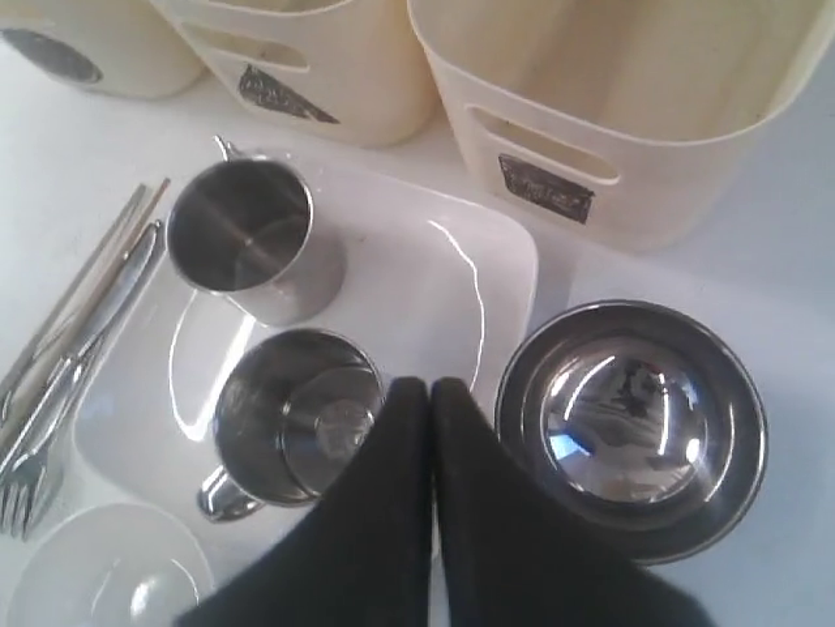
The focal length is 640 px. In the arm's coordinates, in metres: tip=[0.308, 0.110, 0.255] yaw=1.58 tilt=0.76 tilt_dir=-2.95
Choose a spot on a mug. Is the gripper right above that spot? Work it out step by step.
Mug: pixel (298, 419)
Going straight down, the gripper lands at: (482, 518)
Error right in the picture ~ -0.104 m
Error up in the picture ~ 0.053 m
Picture right, in the arm's axes = (cos(yaw), sin(yaw)) = (cos(1.58), sin(1.58)) = (-0.009, 1.000)
Picture up, in the arm's axes = (-sin(yaw), cos(yaw)) = (-1.000, -0.009)
Move = error right * picture right + error up * picture up = -0.104 * (-0.009, 1.000) + 0.053 * (-1.000, -0.009) = (-0.052, -0.104) m
New position = tip + move = (0.308, 0.110) + (-0.052, -0.104) = (0.256, 0.006) m
Distance to move = sqrt((-0.052)**2 + (-0.104)**2) = 0.116 m
Lined up (within 0.02 m)? 0.116 >= 0.02, so no
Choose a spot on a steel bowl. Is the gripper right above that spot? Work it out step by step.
Steel bowl: pixel (633, 425)
Going straight down, the gripper lands at: (482, 518)
Error right in the picture ~ 0.077 m
Error up in the picture ~ 0.043 m
Picture right, in the arm's axes = (cos(yaw), sin(yaw)) = (cos(1.58), sin(1.58)) = (-0.009, 1.000)
Picture up, in the arm's axes = (-sin(yaw), cos(yaw)) = (-1.000, -0.009)
Move = error right * picture right + error up * picture up = 0.077 * (-0.009, 1.000) + 0.043 * (-1.000, -0.009) = (-0.044, 0.077) m
New position = tip + move = (0.308, 0.110) + (-0.044, 0.077) = (0.264, 0.187) m
Distance to move = sqrt((-0.044)**2 + 0.077**2) = 0.089 m
Lined up (within 0.02 m)? 0.089 >= 0.02, so no
